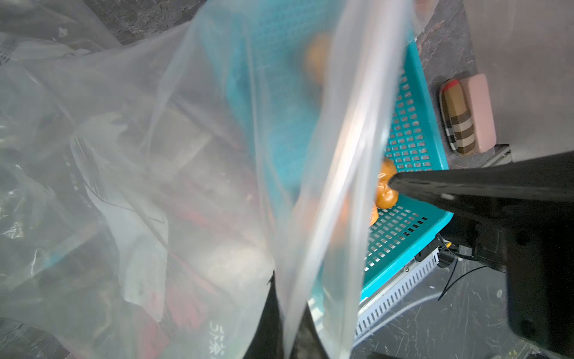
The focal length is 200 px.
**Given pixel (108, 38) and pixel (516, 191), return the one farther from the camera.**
pixel (108, 38)

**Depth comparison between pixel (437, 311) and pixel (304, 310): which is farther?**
pixel (437, 311)

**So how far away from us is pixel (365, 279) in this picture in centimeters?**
~26.0 centimeters

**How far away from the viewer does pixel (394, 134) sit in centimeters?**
~33.7 centimeters

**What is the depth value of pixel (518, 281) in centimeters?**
~9.8 centimeters

